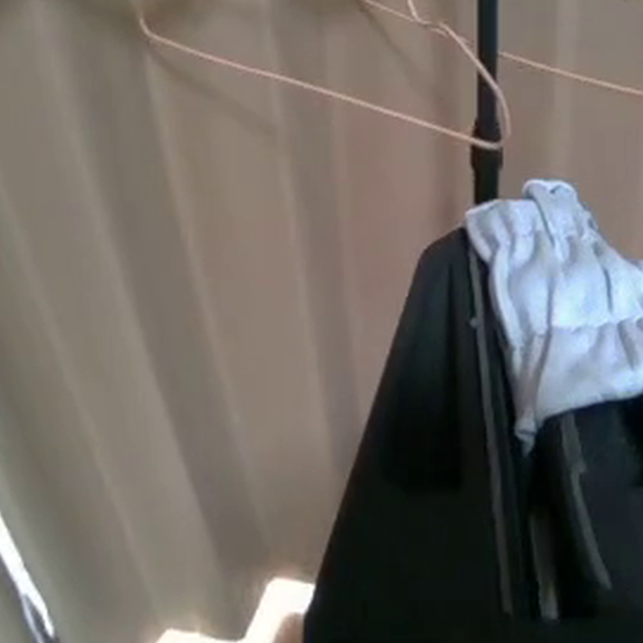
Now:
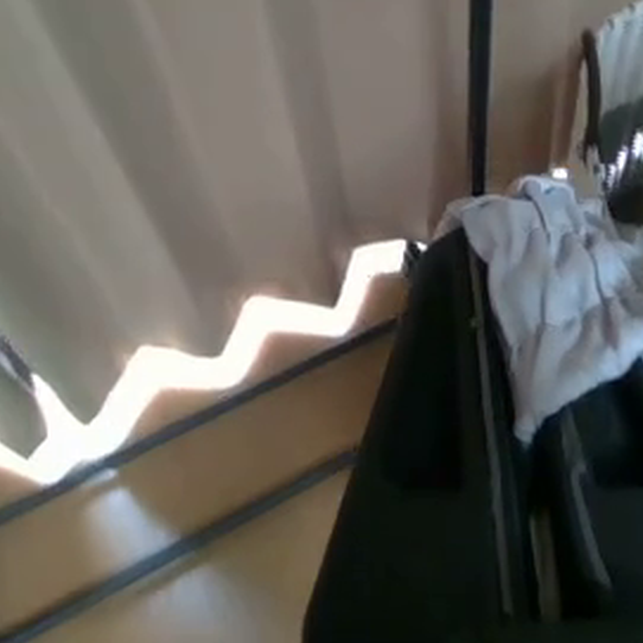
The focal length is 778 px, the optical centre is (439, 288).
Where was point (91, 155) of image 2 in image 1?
[154, 446]
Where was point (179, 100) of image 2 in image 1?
[232, 400]
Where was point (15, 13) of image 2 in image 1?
[117, 334]
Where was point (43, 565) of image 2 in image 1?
out of view
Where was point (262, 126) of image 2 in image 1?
[298, 421]
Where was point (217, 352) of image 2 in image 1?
[239, 635]
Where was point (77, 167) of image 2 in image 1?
[141, 456]
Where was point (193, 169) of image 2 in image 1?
[236, 458]
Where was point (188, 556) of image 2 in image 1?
out of view
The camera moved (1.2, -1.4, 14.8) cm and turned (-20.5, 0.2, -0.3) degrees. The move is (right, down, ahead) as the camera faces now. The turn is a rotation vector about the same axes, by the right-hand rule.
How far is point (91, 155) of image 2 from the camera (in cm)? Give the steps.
Same point in image 1: (154, 446)
Lens distortion: small
Without the rotation = (154, 446) rotated by (20.5, -0.2, 0.3) degrees = (153, 163)
Shift in x = 153 − 91 = 62 px
Pixels from centre = 153 − 439 = -286 px
Depth = (focal length × move right − pixels from centre × move ahead) ÷ shift = (778 × 1.2 − (-286) × 14.8) ÷ 62 = (933.6 − (-4232.8)) ÷ 62 = 5166.4 ÷ 62 = 83.3 cm
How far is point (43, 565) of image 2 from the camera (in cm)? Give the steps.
Same point in image 1: out of view, so can't triangulate
Depth ≈ 98.8 cm
